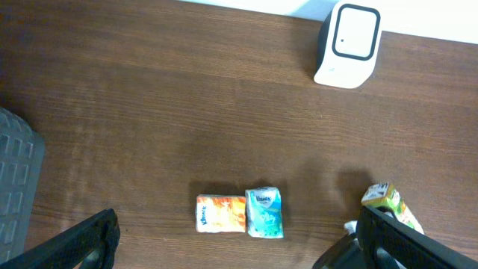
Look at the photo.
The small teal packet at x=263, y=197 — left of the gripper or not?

no

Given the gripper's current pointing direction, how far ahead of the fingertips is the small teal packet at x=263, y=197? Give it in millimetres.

about 221 mm

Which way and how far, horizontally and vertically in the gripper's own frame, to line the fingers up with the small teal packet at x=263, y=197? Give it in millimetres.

35 mm to the right, 177 mm down

